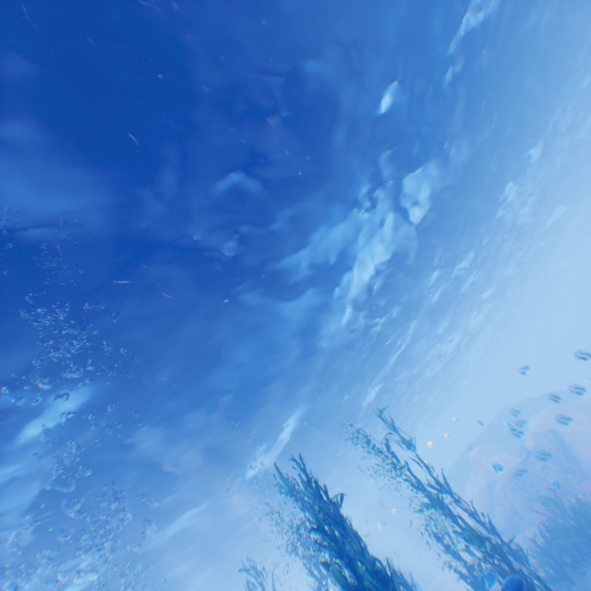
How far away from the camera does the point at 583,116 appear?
2212cm

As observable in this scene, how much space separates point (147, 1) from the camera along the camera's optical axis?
580cm

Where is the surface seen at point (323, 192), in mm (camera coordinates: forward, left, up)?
(10844, -1034, 3778)

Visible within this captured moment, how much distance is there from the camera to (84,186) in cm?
664

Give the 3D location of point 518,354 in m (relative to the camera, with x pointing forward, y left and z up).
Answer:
(75.00, -56.60, -14.88)

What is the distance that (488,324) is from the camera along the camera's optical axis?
124 feet

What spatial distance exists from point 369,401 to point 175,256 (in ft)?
71.7

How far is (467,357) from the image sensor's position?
40.4 m

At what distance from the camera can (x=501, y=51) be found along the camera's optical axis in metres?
12.9

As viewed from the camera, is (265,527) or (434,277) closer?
(434,277)

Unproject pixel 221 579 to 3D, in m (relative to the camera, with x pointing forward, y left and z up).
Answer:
(25.28, 6.36, -24.29)

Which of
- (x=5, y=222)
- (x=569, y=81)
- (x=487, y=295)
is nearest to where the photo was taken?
(x=5, y=222)

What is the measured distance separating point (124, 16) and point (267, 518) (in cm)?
3052

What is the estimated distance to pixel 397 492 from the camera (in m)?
38.2

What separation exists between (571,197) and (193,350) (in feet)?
133

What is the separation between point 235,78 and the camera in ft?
24.1

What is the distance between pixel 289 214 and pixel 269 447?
48.3 ft

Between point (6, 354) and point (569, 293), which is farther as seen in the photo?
point (569, 293)

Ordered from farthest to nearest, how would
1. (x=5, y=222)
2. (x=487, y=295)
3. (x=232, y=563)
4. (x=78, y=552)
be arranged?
1. (x=487, y=295)
2. (x=232, y=563)
3. (x=78, y=552)
4. (x=5, y=222)

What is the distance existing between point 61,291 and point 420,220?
51.1 ft

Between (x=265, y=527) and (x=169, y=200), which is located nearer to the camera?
(x=169, y=200)

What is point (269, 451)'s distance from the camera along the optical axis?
1864cm

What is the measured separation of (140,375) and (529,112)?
78.5 ft
